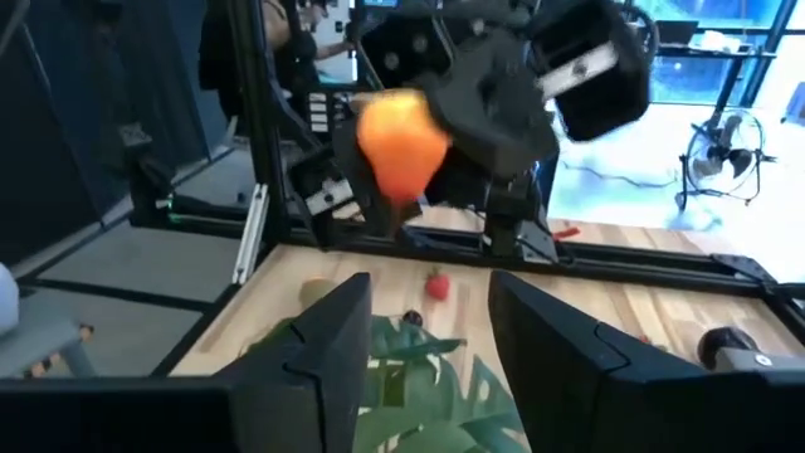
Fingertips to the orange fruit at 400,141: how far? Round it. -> That's about 5cm.
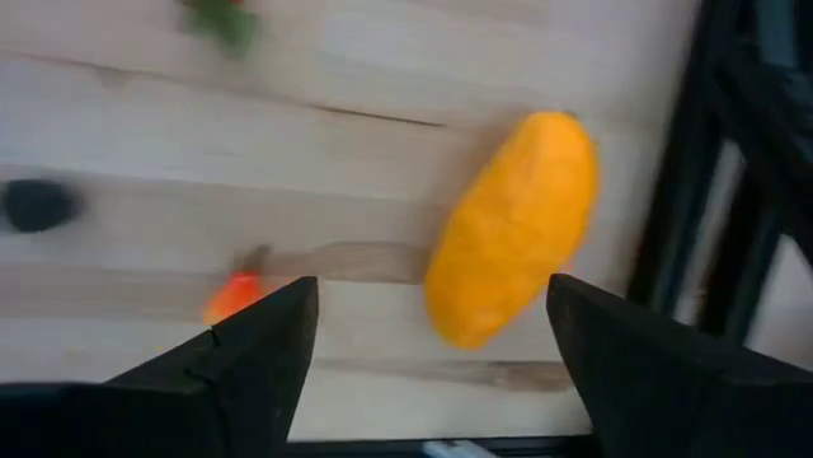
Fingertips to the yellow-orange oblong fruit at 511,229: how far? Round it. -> That's about 8cm.
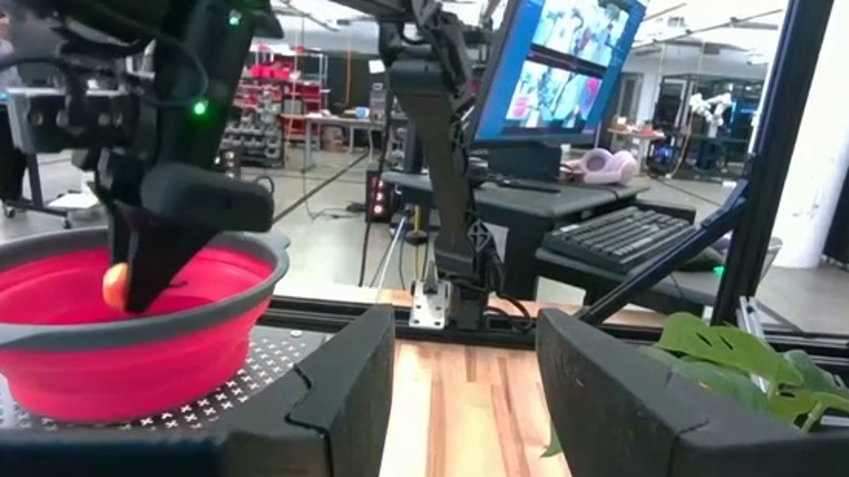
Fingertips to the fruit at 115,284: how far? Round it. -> That's about 29cm.
